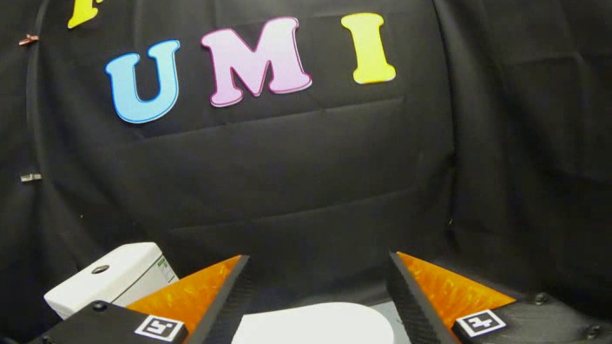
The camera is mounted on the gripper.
Camera-to-white cistern at column 113, row 277 range?
Answer: 45.8 cm.
Measure the straight-line distance from point column 328, row 29 to the white cistern at column 113, row 277.
Answer: 115.3 cm.
Find the depth of point column 447, row 30.
Answer: 97.0 cm.
What's the range from the camera to point column 540, row 38?
Answer: 57.4 cm.
Checking: how far is point column 337, row 3 from my camera right now?
Answer: 99.0 cm.
